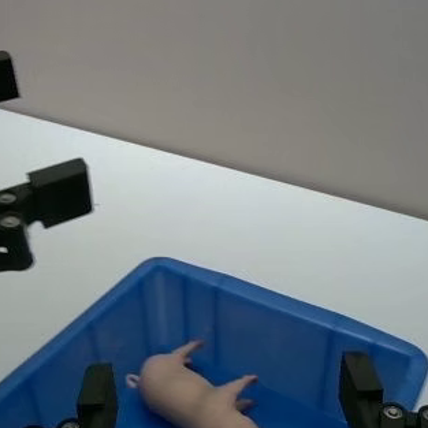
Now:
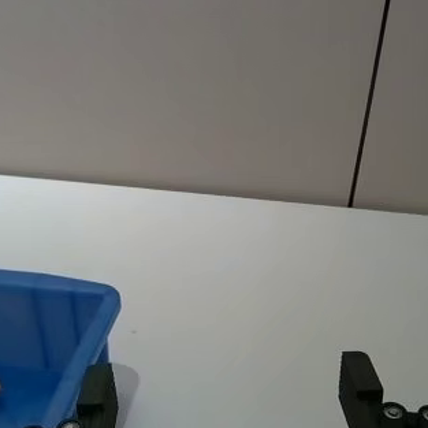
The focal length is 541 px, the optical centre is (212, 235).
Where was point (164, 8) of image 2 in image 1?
out of view
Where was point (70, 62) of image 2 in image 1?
[370, 78]
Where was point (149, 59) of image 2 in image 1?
out of view
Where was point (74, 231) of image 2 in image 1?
[345, 256]
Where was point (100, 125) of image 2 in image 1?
[386, 146]
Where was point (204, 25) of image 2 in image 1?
out of view
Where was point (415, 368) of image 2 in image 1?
out of view
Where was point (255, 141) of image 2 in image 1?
out of view
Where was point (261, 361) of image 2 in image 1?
out of view
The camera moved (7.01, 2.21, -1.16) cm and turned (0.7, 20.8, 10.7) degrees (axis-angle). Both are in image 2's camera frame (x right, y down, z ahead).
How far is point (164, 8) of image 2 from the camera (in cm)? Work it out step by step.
In image 1: out of view, so can't triangulate
Depth: about 47.9 cm
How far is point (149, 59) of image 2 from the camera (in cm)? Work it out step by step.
In image 1: out of view, so can't triangulate
Depth: about 50.5 cm
